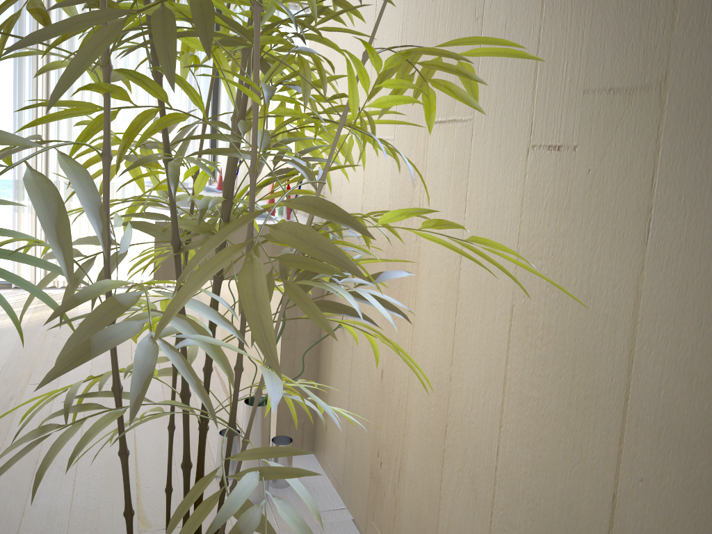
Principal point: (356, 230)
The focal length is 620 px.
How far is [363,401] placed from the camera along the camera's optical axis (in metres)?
1.67

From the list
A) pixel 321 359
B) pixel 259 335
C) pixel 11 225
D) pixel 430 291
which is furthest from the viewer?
pixel 11 225

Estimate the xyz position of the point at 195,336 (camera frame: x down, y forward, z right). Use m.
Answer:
(0.10, 0.55, -0.14)

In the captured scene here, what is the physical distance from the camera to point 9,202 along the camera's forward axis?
721mm

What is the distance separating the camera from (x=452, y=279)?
4.05 feet

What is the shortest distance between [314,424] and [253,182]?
5.09 feet

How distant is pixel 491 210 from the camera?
1.11 m

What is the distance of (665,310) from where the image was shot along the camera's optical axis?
2.47 ft

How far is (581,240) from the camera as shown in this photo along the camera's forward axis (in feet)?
2.93

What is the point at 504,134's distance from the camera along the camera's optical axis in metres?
1.08

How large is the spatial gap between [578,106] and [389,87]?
41 cm

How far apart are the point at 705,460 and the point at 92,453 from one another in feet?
6.04

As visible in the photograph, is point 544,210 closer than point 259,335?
No

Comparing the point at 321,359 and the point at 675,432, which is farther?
the point at 321,359

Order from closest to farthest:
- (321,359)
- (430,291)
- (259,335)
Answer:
(259,335) → (430,291) → (321,359)

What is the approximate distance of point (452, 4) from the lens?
1.26 metres

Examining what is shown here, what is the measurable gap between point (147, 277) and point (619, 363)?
387cm

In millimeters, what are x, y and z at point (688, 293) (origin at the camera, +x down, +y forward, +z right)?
(74, 723, 391)

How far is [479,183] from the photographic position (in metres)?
1.15

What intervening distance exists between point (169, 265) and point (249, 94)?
1.34 metres

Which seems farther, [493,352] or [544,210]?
[493,352]

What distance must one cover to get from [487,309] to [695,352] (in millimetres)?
432

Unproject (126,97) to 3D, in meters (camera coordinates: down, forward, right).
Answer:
(-0.14, 0.66, -0.24)
